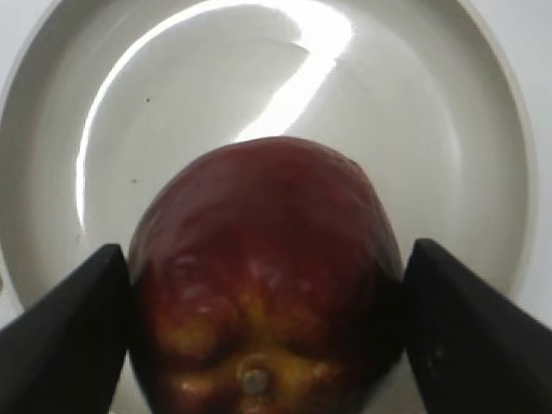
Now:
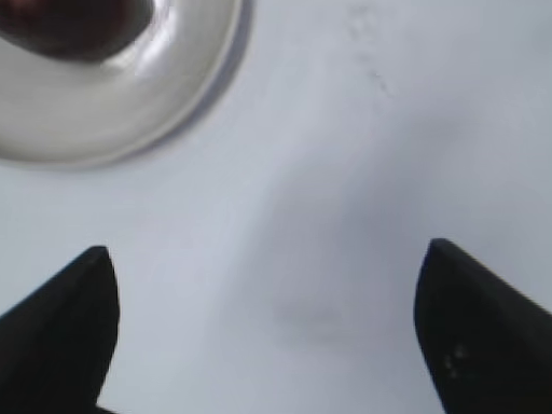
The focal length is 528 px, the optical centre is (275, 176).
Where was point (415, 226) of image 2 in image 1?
out of view
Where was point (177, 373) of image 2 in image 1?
out of view
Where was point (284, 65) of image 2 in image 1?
[547, 284]
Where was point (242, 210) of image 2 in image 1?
out of view
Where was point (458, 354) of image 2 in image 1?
on the gripper
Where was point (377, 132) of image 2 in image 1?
out of view
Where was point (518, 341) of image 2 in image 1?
on the gripper
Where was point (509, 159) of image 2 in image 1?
out of view
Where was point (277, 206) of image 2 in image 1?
out of view
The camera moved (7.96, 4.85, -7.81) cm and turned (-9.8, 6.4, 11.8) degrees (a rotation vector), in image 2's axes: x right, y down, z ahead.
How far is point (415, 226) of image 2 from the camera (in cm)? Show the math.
In image 1: out of view, so can't triangulate
Estimated depth ≈ 31.3 cm
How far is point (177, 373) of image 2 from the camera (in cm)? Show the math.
In image 1: out of view, so can't triangulate
Estimated depth ≈ 33.4 cm
